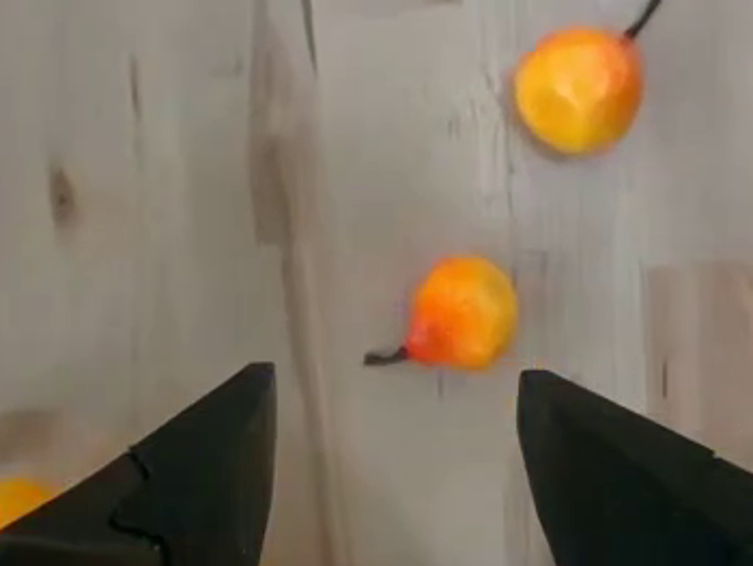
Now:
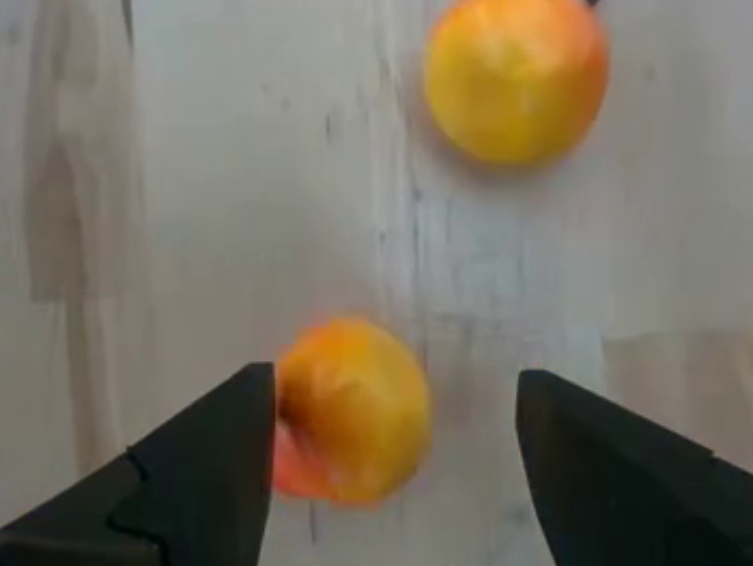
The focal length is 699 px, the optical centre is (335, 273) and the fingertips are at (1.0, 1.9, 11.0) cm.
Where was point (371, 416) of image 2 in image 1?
[479, 318]
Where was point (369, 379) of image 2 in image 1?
[478, 295]
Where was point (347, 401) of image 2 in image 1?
[464, 309]
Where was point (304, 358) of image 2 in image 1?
[436, 282]
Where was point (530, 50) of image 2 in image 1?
[587, 83]
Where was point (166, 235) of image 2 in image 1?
[342, 201]
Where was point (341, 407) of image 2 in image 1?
[460, 313]
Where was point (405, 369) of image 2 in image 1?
[502, 287]
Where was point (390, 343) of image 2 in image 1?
[492, 270]
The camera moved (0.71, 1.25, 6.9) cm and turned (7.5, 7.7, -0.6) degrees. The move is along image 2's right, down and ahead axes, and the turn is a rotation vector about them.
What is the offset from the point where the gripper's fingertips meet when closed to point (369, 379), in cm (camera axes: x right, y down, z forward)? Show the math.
Match in image 1: (478, 295)
Lens distortion: small
Corrected for the turn = (478, 295) rotated by (-7.5, -7.7, 0.6) degrees = (383, 387)
Shift in x = 383 - 369 = 14 px
Pixels from centre = 383 - 335 = 48 px
Depth = (focal length × move right - pixels from centre × move ahead) / shift = (699 × 0.71 - 48 × 6.9) / 14 = (496.29 - 331.2) / 14 = 165.09 / 14 = 11.8 cm
Right of the camera = (x - centre x) × depth / focal length = (369 - 335) × 11.8 / 699 = 0.6 cm
Down from the camera = (y - centre y) × depth / focal length = (379 - 273) × 11.8 / 699 = 1.8 cm
From the fingertips = (right, down, depth) - fingertips = (0.6, 1.8, 11.8) - (1.0, 1.9, 11.0) = (-0.4, -0.1, 0.8) cm
Would the fingertips close on that exact spot? maybe
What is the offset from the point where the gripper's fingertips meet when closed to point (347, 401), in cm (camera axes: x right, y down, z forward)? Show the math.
Match in image 1: (464, 309)
Lens distortion: small
Corrected for the turn = (464, 309) rotated by (-7.5, -7.7, 0.6) degrees = (369, 402)
Shift in x = 369 - 347 = 22 px
Pixels from centre = 369 - 335 = 34 px
Depth = (focal length × move right - pixels from centre × move ahead) / shift = (699 × 0.71 - 34 × 6.9) / 22 = (496.29 - 234.6) / 22 = 261.69 / 22 = 11.9 cm
Right of the camera = (x - centre x) × depth / focal length = (347 - 335) × 11.9 / 699 = 0.2 cm
Down from the camera = (y - centre y) × depth / focal length = (401 - 273) × 11.9 / 699 = 2.2 cm
From the fingertips = (right, down, depth) - fingertips = (0.2, 2.2, 11.9) - (1.0, 1.9, 11.0) = (-0.8, 0.3, 0.9) cm
Would the fingertips close on that exact spot? maybe
